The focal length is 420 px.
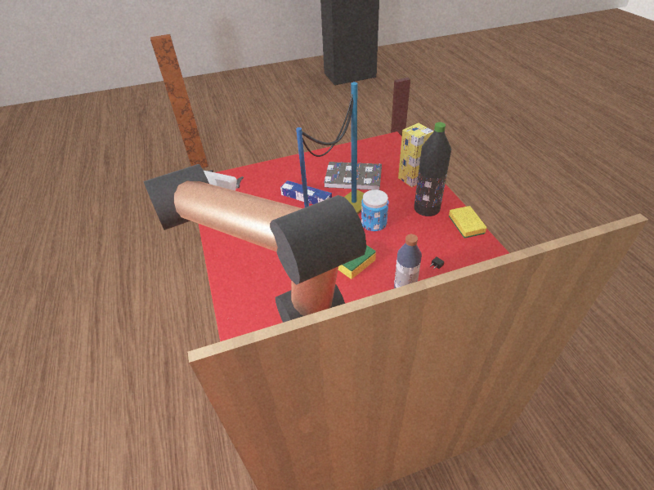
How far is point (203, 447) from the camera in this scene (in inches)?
63.67

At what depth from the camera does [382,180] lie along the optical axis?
1552 mm

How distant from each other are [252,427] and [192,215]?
45.0 centimetres

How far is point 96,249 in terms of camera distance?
242.8cm

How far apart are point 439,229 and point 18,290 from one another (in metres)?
2.202

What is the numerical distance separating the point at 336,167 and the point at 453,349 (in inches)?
34.34

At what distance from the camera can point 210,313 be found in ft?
6.785

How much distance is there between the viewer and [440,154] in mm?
1232

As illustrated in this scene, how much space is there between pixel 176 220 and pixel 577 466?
1608 millimetres

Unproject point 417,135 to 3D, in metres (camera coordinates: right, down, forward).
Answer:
(0.297, -0.359, 1.382)

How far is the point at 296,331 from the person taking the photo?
0.688m

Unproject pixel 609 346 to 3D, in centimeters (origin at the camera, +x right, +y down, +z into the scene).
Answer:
(123.7, 44.6, 184.2)

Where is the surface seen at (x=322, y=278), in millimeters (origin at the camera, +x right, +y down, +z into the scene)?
(-8, 57, 711)

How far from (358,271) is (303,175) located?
0.318m

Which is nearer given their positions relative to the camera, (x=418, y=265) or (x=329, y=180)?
(x=418, y=265)

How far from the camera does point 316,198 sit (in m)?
1.439

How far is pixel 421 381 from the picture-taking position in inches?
39.12

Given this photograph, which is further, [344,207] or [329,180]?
[329,180]

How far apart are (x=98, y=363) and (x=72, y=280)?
60.4 centimetres

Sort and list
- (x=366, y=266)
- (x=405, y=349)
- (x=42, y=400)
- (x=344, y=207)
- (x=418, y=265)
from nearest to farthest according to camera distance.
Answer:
(x=344, y=207) < (x=405, y=349) < (x=418, y=265) < (x=366, y=266) < (x=42, y=400)

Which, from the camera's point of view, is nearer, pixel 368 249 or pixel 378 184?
pixel 368 249

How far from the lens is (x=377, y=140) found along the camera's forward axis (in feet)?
5.726

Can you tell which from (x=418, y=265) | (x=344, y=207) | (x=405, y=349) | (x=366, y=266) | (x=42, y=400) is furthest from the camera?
(x=42, y=400)
